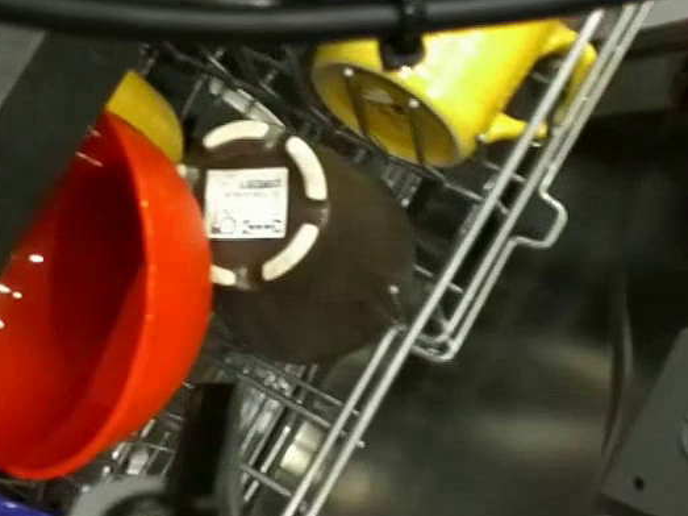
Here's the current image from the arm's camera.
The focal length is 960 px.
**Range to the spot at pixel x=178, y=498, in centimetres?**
Approx. 11.5 centimetres

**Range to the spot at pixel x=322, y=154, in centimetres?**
Approx. 36.2 centimetres

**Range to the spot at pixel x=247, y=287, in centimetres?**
Approx. 35.3 centimetres

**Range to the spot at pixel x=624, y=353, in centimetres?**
Approx. 57.8 centimetres

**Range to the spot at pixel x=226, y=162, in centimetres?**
Approx. 36.3 centimetres

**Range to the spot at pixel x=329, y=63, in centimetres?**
Approx. 41.7 centimetres

